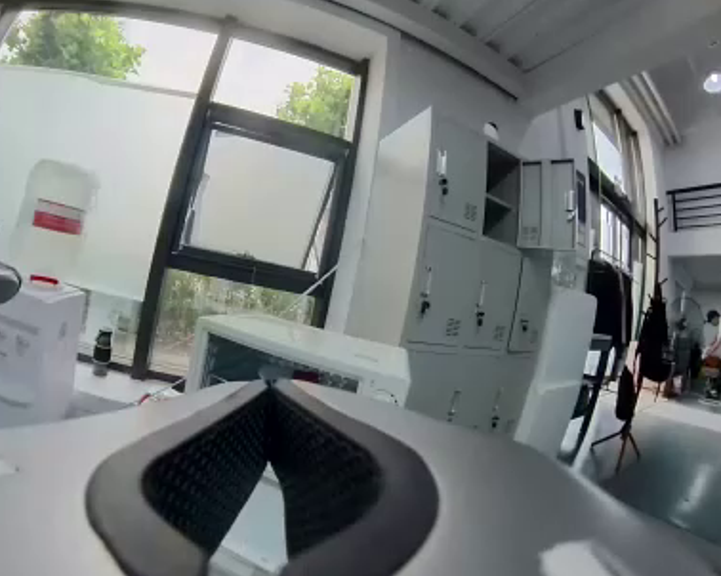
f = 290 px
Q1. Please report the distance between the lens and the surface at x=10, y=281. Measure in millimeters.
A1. 103 millimeters

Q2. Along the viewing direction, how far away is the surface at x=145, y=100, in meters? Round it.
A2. 1.04 meters

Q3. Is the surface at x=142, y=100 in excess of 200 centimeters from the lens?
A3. no

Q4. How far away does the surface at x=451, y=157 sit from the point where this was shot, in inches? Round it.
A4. 41 inches

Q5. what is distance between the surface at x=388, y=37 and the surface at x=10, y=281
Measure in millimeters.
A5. 1937 millimeters

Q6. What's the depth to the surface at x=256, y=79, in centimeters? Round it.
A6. 132 centimeters

